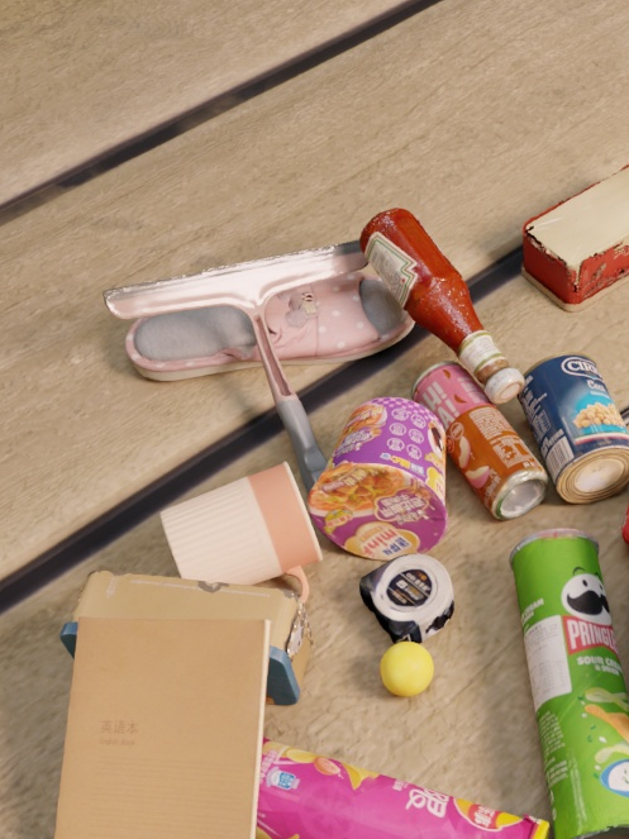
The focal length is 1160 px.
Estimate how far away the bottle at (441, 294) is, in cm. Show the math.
Opposite edges: (372, 217), (514, 398)
Real span across the view: about 20.1 cm
Apparent span = sqrt((514 - 372)^2 + (398 - 217)^2) = 230 px
Depth = focal length * real span / apparent span = 1160 * 20.1 / 230 = 101.4 cm
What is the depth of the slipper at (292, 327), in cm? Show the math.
Opposite edges: (132, 365), (402, 309)
Real span across the view: about 25.8 cm
Apparent span = sqrt((402 - 132)^2 + (365 - 309)^2) = 276 px
Depth = focal length * real span / apparent span = 1160 * 25.8 / 276 = 108.4 cm
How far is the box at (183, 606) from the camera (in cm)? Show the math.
Opposite edges: (78, 601), (307, 658)
Real span across the view: about 17.5 cm
Apparent span = sqrt((307 - 78)^2 + (658 - 601)^2) = 236 px
Depth = focal length * real span / apparent span = 1160 * 17.5 / 236 = 86.0 cm
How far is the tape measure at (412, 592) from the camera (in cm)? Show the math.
Opposite edges: (377, 619), (448, 571)
Real span across the view: about 6.7 cm
Apparent span = sqrt((448 - 377)^2 + (619 - 571)^2) = 86 px
Depth = focal length * real span / apparent span = 1160 * 6.7 / 86 = 90.4 cm
